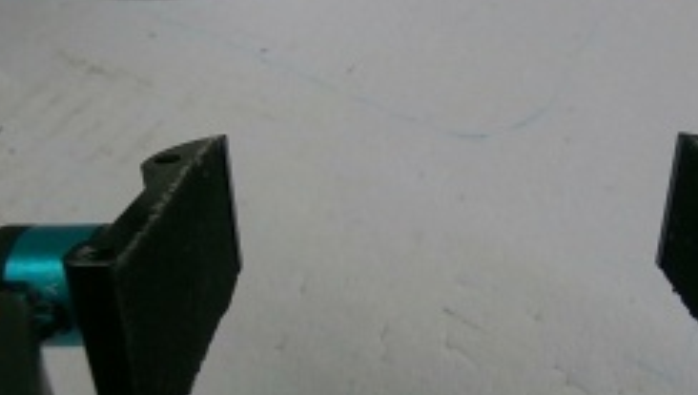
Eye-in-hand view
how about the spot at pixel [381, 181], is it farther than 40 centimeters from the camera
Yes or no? no
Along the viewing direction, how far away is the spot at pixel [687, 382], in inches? about 6.4 inches
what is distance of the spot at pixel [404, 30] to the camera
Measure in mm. about 262 millimeters
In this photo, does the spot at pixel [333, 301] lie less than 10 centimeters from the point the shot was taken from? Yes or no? no
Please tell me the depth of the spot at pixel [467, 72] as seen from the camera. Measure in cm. about 24.4 centimeters
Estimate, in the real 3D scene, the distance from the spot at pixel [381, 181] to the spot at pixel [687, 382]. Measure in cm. about 11.0 centimeters
